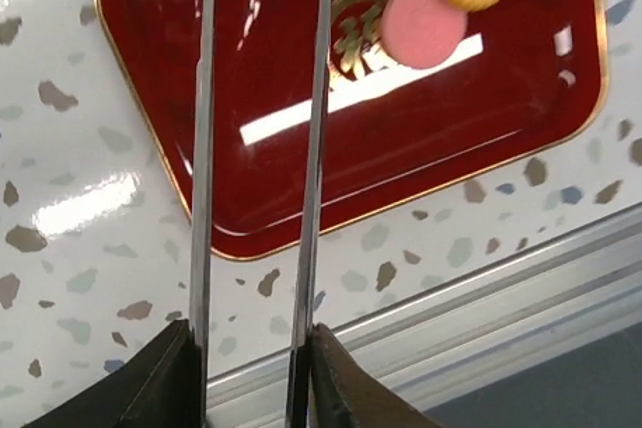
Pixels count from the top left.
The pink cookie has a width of 43mm.
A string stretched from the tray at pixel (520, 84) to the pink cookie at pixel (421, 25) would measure 74mm.
